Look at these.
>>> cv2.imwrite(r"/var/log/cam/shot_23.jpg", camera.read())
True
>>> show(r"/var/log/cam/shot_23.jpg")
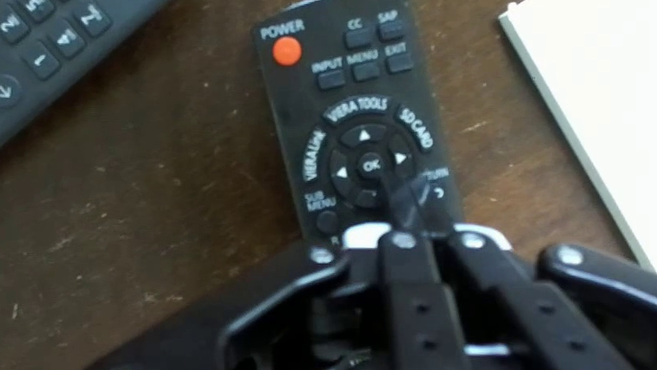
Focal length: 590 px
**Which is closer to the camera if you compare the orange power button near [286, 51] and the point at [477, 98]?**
orange power button near [286, 51]

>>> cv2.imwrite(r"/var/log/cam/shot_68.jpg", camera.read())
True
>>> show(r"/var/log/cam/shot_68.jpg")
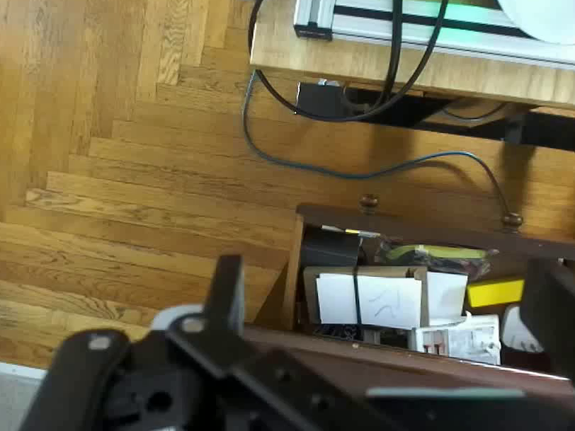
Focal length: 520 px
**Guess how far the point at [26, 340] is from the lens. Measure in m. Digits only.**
1.452

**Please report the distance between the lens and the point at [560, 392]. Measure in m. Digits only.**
0.587

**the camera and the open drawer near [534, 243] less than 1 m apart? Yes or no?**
yes

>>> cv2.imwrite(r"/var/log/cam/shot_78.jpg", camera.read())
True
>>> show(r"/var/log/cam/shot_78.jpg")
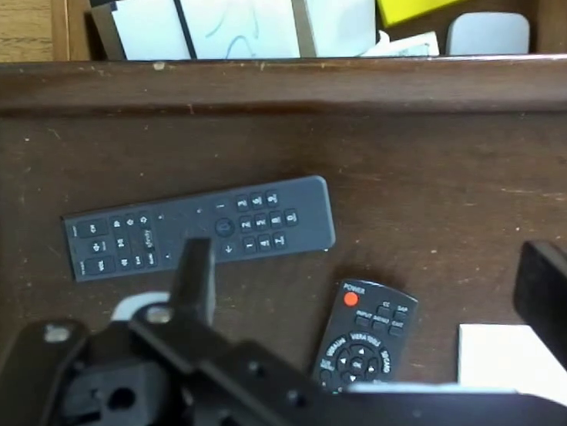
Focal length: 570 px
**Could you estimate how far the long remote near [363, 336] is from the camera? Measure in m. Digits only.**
0.354

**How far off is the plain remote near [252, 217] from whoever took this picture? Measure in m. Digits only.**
0.348

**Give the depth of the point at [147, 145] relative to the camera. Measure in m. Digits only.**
0.367

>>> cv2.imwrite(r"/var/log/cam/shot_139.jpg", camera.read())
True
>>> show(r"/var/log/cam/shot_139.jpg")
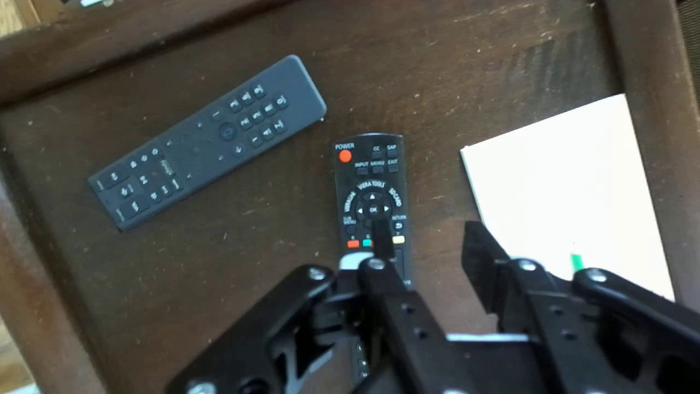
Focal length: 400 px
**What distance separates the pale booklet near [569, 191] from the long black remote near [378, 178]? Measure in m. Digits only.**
0.149

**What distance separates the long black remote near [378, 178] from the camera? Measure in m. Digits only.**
0.275

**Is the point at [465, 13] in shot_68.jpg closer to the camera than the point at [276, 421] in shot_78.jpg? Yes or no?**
no

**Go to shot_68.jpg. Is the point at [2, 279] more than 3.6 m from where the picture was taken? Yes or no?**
no

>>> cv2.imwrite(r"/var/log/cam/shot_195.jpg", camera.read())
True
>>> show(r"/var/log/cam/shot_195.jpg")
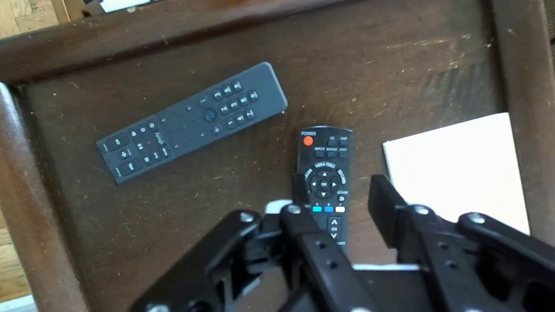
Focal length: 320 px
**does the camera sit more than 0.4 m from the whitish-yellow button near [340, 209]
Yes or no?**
no

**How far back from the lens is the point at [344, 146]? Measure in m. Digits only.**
0.284

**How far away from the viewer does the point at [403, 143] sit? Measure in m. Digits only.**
0.311

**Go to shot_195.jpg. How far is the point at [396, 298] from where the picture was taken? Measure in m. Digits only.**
0.084

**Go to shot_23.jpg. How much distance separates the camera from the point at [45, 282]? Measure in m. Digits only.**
0.185

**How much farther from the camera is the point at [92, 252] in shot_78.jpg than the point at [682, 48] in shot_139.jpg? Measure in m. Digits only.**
0.079

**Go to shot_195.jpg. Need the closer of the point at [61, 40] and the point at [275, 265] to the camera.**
point at [275, 265]

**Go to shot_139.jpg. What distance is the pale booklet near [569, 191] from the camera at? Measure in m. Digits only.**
0.304

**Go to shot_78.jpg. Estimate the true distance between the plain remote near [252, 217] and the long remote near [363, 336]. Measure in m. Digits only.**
0.101

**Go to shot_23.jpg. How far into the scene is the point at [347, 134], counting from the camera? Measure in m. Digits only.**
0.171

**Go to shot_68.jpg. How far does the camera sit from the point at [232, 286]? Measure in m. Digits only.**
0.135

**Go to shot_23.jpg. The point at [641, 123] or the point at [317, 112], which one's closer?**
point at [317, 112]

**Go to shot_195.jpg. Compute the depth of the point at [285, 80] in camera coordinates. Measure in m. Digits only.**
0.300

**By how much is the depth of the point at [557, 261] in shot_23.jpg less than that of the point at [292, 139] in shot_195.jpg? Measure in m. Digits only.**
0.182

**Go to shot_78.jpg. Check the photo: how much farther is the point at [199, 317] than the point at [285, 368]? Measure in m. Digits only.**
0.030

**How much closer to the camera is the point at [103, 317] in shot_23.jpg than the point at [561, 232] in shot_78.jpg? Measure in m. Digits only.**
0.181

